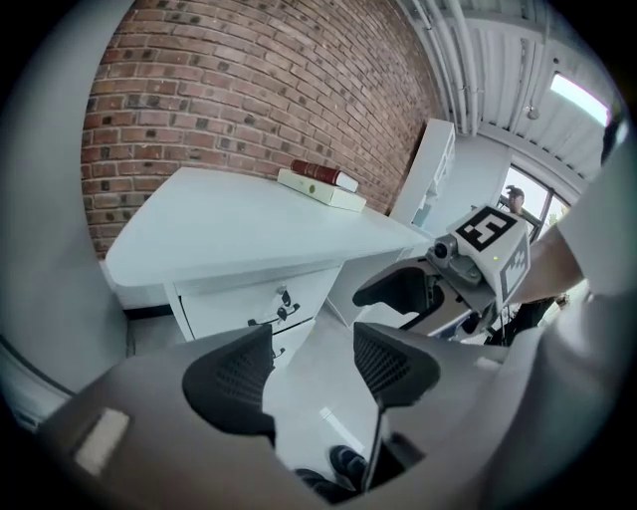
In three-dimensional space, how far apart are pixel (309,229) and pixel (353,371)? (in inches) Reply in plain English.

Between pixel (309,229) and pixel (353,371), the distance is 34.3in.

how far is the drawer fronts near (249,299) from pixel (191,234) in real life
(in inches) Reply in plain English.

The actual distance between pixel (191,234) and the drawer fronts near (249,299) is close to 4.9in.

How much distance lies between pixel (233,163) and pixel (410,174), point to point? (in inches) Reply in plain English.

distance from pixel (233,163) to pixel (410,174) is roughly 62.2in

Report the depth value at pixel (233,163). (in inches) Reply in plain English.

The camera is separated from pixel (233,163) by 20.1in.

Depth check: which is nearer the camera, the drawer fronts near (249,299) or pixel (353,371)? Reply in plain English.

For the drawer fronts near (249,299) versus pixel (353,371), closer to the camera is the drawer fronts near (249,299).

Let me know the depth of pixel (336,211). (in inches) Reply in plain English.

The distance between the lens and pixel (336,211) is 17.2in.

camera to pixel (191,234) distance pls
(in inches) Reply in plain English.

Pixel (191,234) appears at a camera distance of 5.6in.

